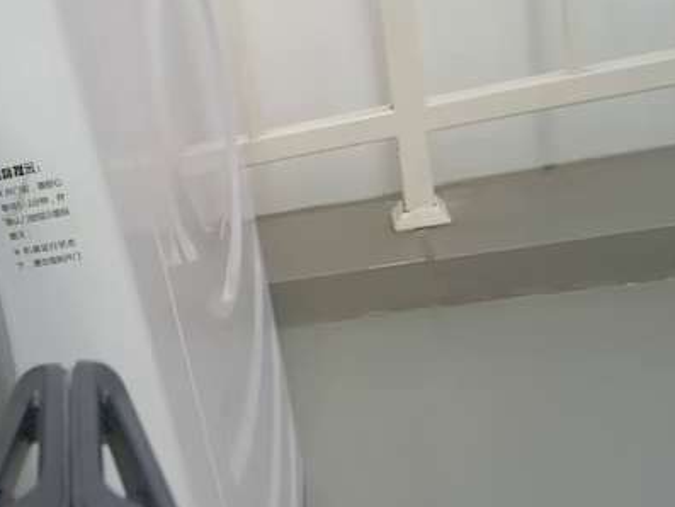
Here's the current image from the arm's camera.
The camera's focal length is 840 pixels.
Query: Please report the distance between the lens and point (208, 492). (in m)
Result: 0.411 meters.
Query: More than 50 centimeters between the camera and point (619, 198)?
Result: Yes.
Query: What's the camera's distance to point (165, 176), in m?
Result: 0.420 meters.
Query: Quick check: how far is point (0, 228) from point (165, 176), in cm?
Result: 11.4 centimeters.
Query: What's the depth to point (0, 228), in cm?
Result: 32.1 centimeters.
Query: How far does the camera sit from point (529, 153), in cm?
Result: 139.0 centimeters.
